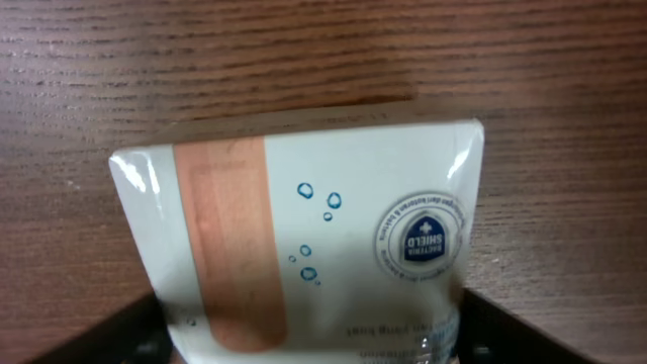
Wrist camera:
The distance from the camera to point x=271, y=181 is 0.07 meters.
The camera is separated from point x=187, y=206 by 0.07 meters.
The actual distance between point x=187, y=206 and point x=271, y=181 is close to 0.02 meters.
Of point x=139, y=197 and point x=41, y=221, the camera is farther from point x=41, y=221.
